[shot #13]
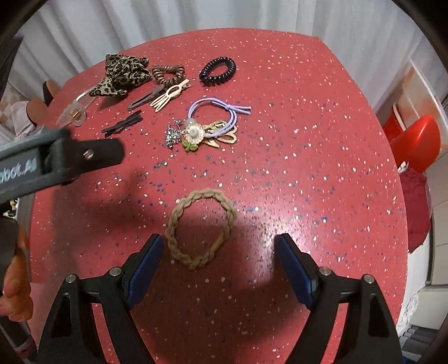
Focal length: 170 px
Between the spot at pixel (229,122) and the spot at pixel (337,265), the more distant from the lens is the spot at pixel (229,122).
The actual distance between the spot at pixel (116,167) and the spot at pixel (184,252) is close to 111 millimeters.
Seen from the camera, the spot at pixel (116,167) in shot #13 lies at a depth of 155 millimeters.
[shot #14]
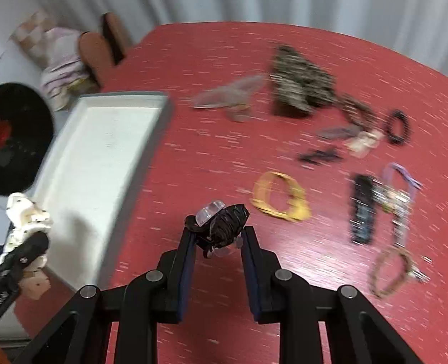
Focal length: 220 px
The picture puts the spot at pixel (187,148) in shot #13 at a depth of 147 millimeters.
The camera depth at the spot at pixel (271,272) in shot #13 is 114 millimeters.
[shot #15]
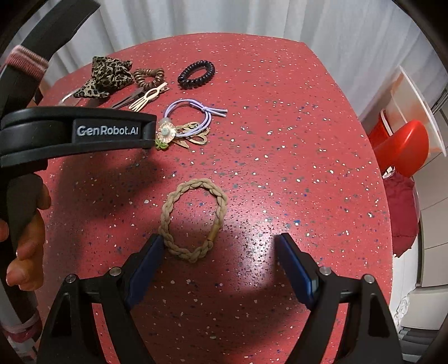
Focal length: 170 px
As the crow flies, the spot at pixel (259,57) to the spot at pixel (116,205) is 293 millimeters.
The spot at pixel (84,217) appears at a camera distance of 127 millimeters.
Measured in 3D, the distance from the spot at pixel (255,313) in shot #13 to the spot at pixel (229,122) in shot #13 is 163 millimeters.
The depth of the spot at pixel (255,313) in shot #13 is 104 millimeters.
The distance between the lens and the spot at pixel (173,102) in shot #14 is 317 millimeters.
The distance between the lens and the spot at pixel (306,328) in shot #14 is 49 millimeters.
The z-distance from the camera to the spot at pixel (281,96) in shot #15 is 176 millimeters.
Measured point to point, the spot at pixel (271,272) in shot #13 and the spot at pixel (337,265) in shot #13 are 59 millimeters apart.
